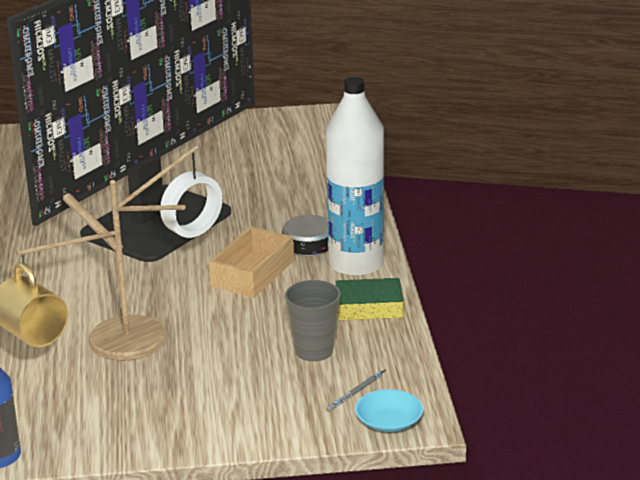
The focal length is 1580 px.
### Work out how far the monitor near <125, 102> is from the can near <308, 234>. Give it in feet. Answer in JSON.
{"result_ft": 1.2}

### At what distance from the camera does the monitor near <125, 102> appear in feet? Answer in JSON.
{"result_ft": 8.1}

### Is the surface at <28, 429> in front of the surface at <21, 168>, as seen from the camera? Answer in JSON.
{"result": true}

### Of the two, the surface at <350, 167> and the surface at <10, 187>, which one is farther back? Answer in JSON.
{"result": "surface at <10, 187>"}

